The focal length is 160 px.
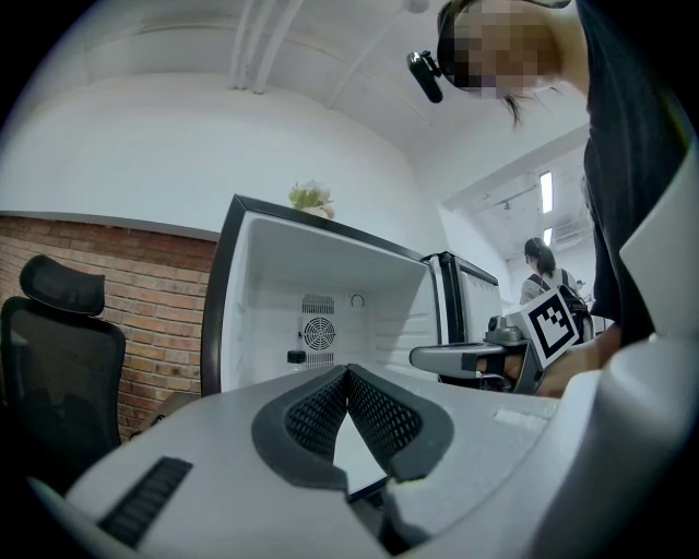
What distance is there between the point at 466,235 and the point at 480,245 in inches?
16.17

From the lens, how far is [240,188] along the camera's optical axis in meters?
0.664

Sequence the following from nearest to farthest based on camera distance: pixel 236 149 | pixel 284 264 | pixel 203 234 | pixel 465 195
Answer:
pixel 284 264, pixel 203 234, pixel 236 149, pixel 465 195

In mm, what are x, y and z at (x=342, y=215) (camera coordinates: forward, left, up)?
(951, 35, 393)

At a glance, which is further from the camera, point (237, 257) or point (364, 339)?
point (364, 339)

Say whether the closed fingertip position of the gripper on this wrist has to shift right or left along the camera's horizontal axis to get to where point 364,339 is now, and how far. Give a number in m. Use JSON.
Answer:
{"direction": "right", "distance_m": 0.041}

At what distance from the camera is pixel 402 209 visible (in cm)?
132.4

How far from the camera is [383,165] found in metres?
1.382

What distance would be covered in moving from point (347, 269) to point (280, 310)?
194mm

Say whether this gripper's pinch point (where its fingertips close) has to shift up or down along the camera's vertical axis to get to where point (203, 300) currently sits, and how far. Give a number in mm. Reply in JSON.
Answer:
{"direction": "down", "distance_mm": 34}

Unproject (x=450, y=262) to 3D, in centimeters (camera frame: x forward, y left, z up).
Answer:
(34.2, -23.4, 4.2)

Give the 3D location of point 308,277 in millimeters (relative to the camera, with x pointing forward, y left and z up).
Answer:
(381, 93, 7)

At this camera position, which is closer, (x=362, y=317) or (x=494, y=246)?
(x=362, y=317)

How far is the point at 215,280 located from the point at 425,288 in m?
0.393

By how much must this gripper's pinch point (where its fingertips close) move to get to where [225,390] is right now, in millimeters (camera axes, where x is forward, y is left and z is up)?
(20, 137, -62)

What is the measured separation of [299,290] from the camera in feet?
1.362

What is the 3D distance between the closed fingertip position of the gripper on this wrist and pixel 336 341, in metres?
0.350

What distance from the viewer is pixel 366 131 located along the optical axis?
4.737 feet

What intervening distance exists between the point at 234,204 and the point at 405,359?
0.467 metres

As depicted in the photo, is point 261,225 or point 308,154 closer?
point 261,225

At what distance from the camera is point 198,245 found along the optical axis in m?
0.610

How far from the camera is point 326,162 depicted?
0.993 m

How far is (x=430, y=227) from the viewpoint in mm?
1317

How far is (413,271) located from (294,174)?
89.8 centimetres

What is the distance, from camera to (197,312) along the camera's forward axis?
1.844 feet

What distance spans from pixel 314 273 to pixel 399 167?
71.53 inches

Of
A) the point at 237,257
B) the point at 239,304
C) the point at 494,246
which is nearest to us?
the point at 237,257
